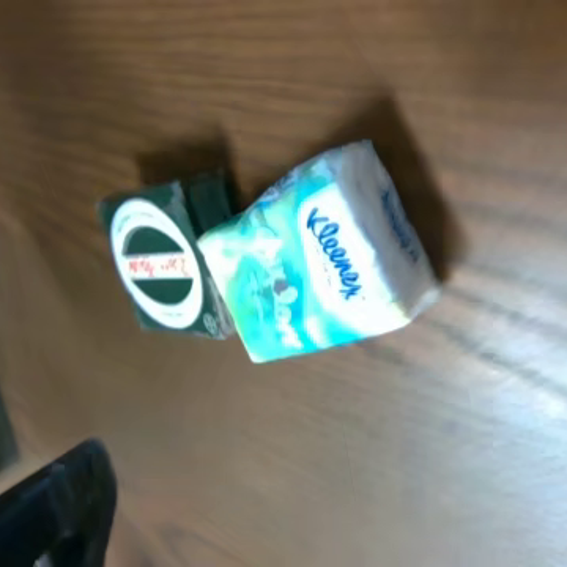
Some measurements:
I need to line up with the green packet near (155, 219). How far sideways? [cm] 7.2 left
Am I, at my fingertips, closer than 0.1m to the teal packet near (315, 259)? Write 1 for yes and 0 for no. 1
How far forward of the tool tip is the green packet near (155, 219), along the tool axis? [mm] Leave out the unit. 118
